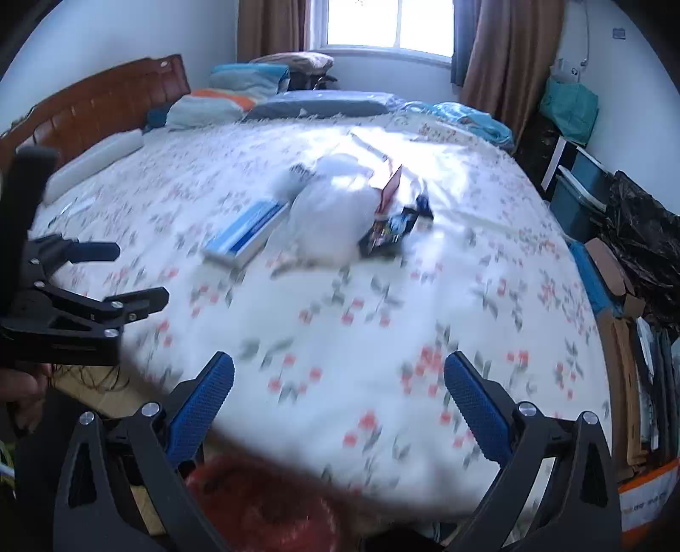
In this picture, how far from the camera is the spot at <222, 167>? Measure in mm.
543 mm.
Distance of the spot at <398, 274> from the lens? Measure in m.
0.295 m.
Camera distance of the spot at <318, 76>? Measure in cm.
140.7 cm.
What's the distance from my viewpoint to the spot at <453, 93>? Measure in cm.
147.8 cm.
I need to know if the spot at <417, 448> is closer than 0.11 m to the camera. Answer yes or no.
No.
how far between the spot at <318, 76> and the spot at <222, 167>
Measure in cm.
145.5 cm.
